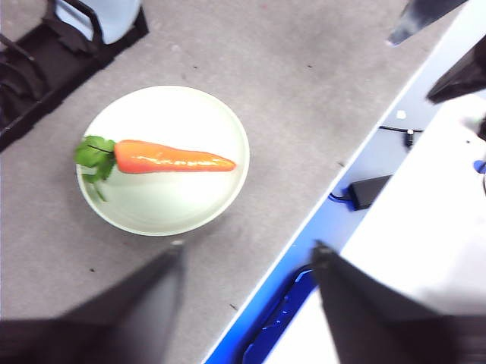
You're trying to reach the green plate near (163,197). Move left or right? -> left
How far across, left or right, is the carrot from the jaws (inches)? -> left: 3.5 inches
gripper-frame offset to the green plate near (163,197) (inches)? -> left: 4.0 inches, down: 3.5 inches, forward: 10.5 inches
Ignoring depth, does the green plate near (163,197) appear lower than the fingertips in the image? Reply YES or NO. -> NO
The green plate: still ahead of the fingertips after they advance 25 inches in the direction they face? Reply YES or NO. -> NO
